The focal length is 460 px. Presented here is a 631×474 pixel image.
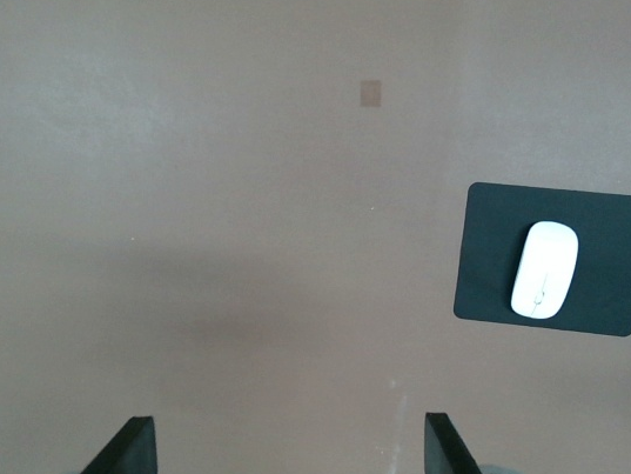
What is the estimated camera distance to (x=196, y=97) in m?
0.56

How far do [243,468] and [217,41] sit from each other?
0.54 m

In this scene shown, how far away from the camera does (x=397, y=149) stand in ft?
1.74

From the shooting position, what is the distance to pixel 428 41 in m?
0.52

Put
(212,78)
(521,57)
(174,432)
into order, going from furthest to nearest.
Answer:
(174,432)
(212,78)
(521,57)

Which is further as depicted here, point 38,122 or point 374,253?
point 38,122

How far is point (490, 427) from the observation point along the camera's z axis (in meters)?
0.55

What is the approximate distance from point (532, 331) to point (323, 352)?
25.2 cm

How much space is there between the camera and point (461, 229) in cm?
53.1

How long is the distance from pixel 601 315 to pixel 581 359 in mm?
56

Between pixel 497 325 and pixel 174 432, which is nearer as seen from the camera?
pixel 497 325

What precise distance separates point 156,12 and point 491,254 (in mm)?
491

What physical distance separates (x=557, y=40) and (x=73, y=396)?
0.74 metres

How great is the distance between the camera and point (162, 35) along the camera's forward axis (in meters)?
0.55

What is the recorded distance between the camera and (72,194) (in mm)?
586

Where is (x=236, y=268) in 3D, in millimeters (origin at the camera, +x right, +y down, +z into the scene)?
(-98, 40, 568)

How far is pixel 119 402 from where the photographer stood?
604mm

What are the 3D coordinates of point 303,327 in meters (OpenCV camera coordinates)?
(-0.014, 0.113, 0.564)

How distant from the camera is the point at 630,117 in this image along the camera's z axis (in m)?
0.50

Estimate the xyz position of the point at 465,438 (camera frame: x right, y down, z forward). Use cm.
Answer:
(18.6, 24.9, 55.1)

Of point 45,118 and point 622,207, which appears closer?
point 622,207

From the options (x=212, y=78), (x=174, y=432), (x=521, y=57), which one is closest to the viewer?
(x=521, y=57)

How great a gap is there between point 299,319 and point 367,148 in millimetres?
222
